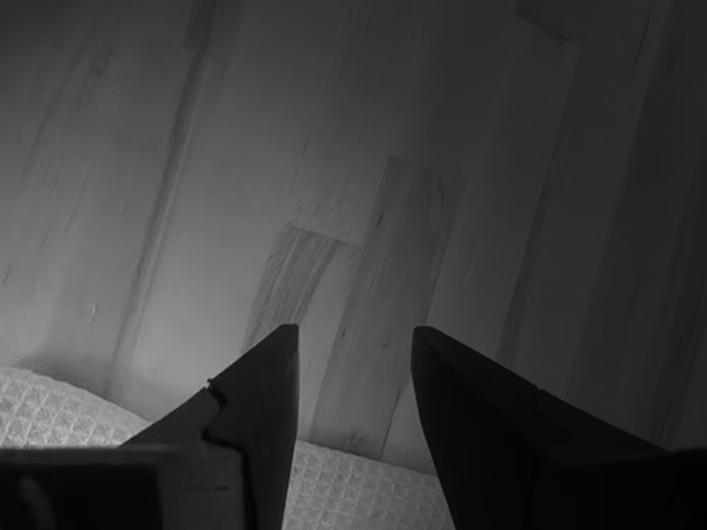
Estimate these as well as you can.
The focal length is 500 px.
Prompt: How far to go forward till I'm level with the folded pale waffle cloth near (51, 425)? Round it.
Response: 8 cm.

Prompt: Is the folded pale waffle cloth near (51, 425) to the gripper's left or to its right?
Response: Left.

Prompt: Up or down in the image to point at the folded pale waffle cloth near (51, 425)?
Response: Down.

